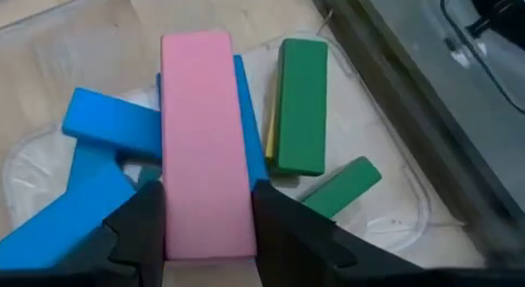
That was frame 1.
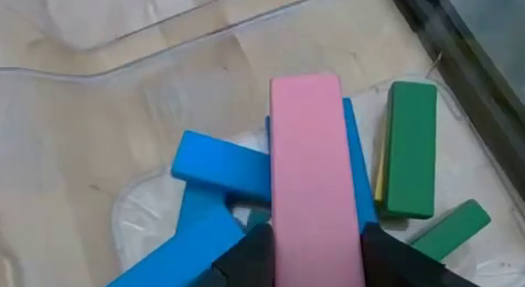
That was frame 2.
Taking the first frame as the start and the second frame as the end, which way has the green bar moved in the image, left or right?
right
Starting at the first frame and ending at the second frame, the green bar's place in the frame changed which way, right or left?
right
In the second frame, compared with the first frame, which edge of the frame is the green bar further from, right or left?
left
